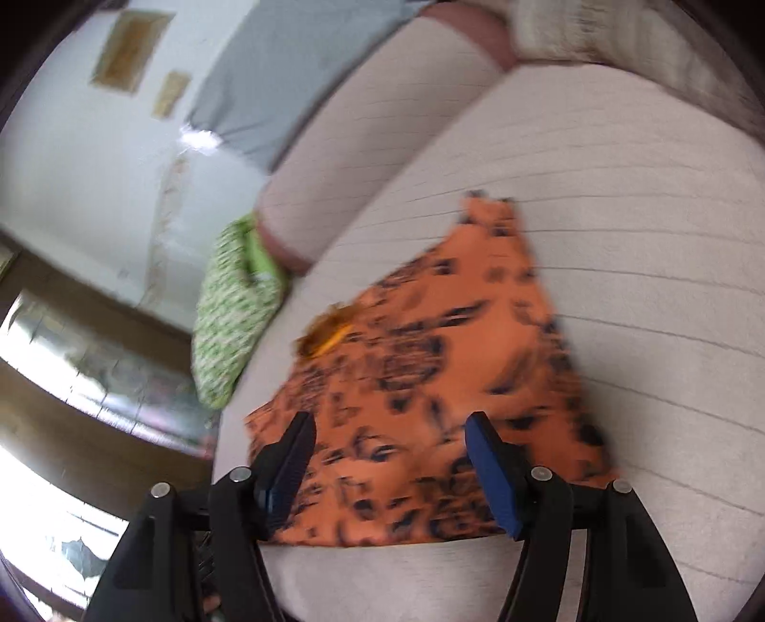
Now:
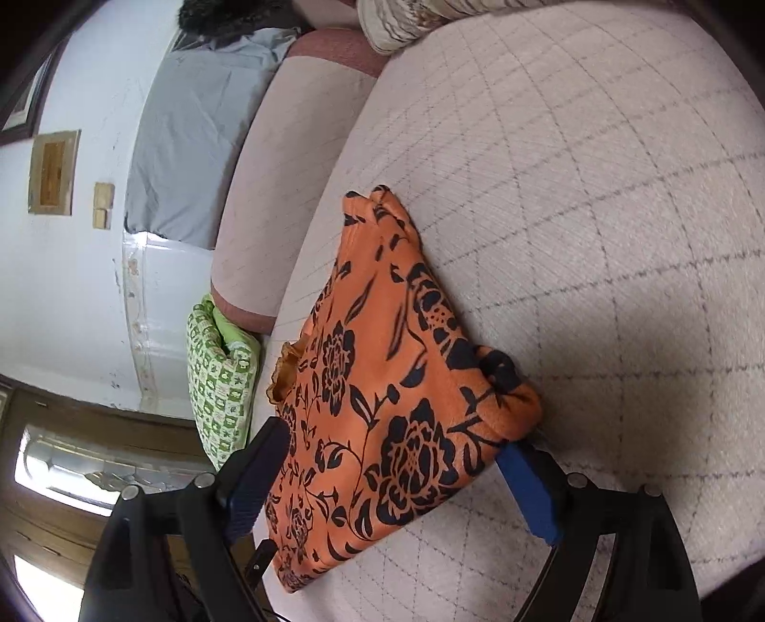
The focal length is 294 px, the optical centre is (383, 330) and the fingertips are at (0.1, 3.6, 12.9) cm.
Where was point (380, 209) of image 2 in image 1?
[505, 225]
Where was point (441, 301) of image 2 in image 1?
[576, 370]
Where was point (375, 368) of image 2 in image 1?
[470, 392]
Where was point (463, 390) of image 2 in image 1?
[582, 462]
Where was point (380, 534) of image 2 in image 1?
[418, 541]
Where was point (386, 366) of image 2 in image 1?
[486, 396]
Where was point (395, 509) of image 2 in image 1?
[450, 528]
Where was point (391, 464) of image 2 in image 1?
[455, 486]
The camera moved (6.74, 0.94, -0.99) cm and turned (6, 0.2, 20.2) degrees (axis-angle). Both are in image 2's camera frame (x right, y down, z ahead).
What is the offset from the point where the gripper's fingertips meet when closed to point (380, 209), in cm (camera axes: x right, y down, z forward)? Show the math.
Match in image 1: (505, 225)
Lens distortion: too large to triangulate
Depth ≈ 22.1 cm
Right of the camera ≈ -0.3 cm
Down from the camera ≈ -9.7 cm
From the fingertips = (right, down, depth) − fingertips = (-0.3, -9.7, 22.1) − (0.1, 3.6, 12.9) = (-0.4, -13.3, 9.2) cm
Would closing now pinch that exact spot? no
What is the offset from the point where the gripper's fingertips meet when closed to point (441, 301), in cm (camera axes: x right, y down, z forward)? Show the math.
Match in image 1: (576, 370)
Lens distortion: too large to triangulate
Depth ≈ 15.1 cm
Right of the camera = (x − centre x) × depth ÷ focal length = (441 − 383) × 15.1 ÷ 294 = 3.0 cm
Down from the camera = (y − centre y) × depth ÷ focal length = (301 − 330) × 15.1 ÷ 294 = -1.5 cm
From the fingertips = (right, down, depth) − fingertips = (3.0, -1.5, 15.1) − (0.1, 3.6, 12.9) = (2.9, -5.1, 2.2) cm
Would closing now pinch that exact spot? no
